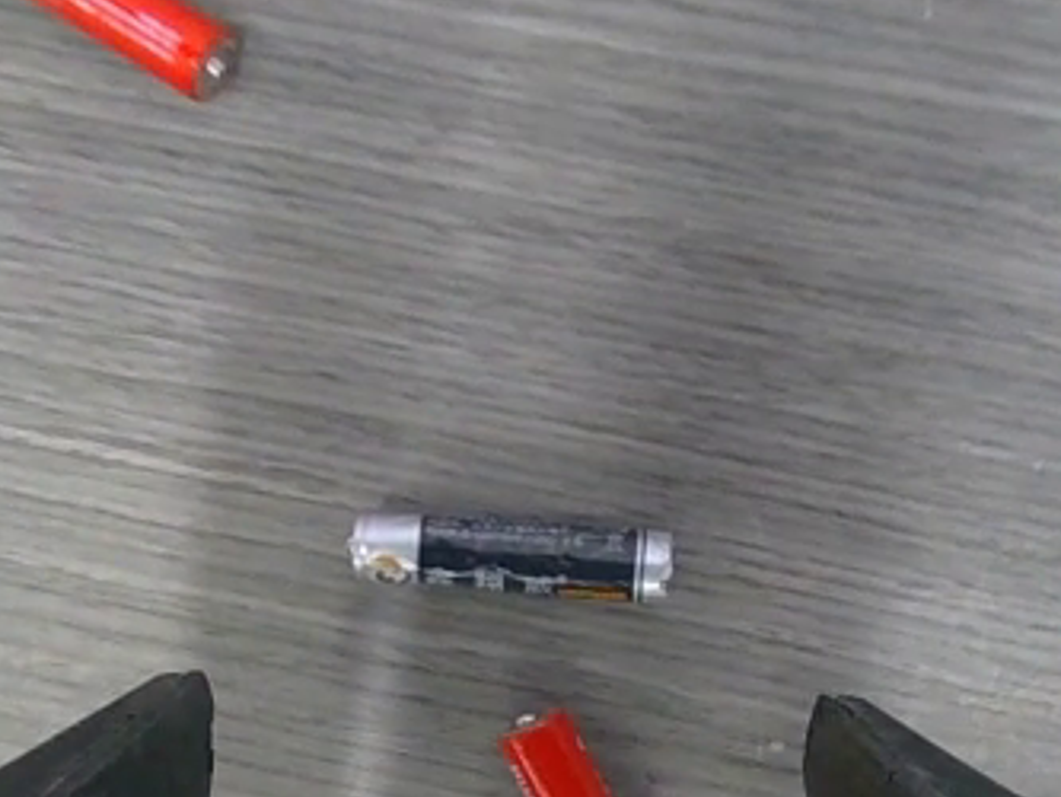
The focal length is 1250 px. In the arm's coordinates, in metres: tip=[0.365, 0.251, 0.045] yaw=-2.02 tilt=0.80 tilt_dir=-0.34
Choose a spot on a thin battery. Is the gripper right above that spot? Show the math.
Thin battery: pixel (498, 553)
Where the gripper would land: (527, 682)
Gap right in the picture ~ -0.003 m
Gap up in the picture ~ 0.018 m
Picture right, in the arm's axes = (cos(yaw), sin(yaw)) = (cos(-2.02), sin(-2.02)) = (-0.434, -0.901)
Picture up, in the arm's axes = (-sin(yaw), cos(yaw)) = (0.901, -0.434)
Move = gap right * picture right + gap up * picture up = -0.003 * (-0.434, -0.901) + 0.018 * (0.901, -0.434) = (0.018, -0.005) m
Goal = tip + move = (0.365, 0.251) + (0.018, -0.005) = (0.383, 0.246) m
Distance to move = sqrt(0.018**2 + (-0.005)**2) = 0.019 m
Lined up (within 0.02 m)? 0.019 < 0.02, so yes
